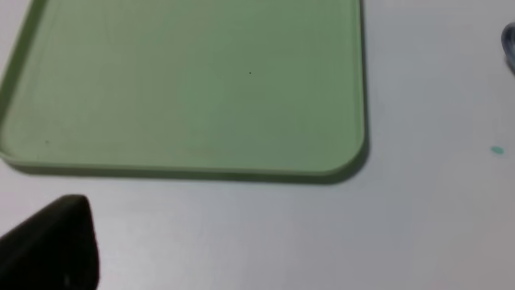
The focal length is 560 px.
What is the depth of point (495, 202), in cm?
38.3
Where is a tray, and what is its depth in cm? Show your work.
Position in the image: (189, 42)
Endpoints: (24, 24), (360, 24)
Span in pixels = 360 − 24 = 336 px
Actual span ≈ 27.2 cm
Distance = focal length × actual span ÷ span in pixels = 560 × 27.2 ÷ 336 = 45.3 cm
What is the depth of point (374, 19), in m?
0.474
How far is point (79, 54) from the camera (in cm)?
44.3
